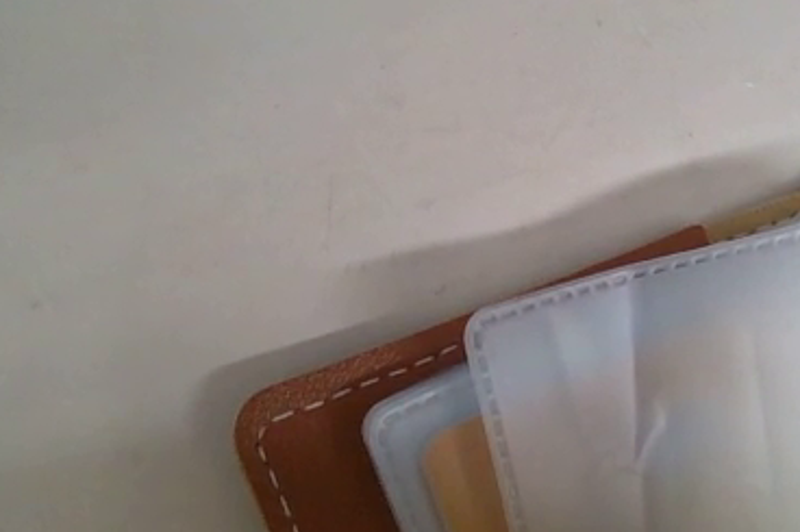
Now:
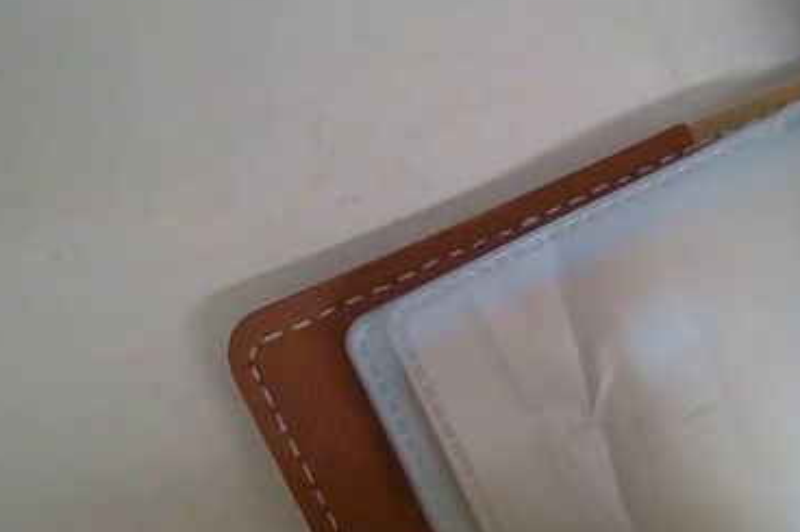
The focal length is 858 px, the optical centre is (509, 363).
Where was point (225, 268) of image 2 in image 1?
[228, 339]
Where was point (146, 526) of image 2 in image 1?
out of view
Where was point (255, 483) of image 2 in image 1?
out of view
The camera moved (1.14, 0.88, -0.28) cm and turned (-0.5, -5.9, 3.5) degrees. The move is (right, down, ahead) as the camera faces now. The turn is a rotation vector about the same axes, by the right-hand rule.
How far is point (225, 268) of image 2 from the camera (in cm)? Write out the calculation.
Same point in image 1: (228, 339)
Lens distortion: small
With the camera's turn undone = (228, 339) rotated by (0.5, 5.9, -3.5) degrees = (322, 346)
Shift in x = 322 - 225 = 97 px
Pixels from centre = 322 - 509 = -187 px
Depth = (focal length · move right - pixels from centre · move ahead) / shift = (858 · 1.14 - (-187) · (-0.28)) / 97 = (978.12 - 52.36) / 97 = 925.76 / 97 = 9.5 cm
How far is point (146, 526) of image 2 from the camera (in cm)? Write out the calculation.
Same point in image 1: out of view, so can't triangulate
Depth by eye ≈ 9.4 cm
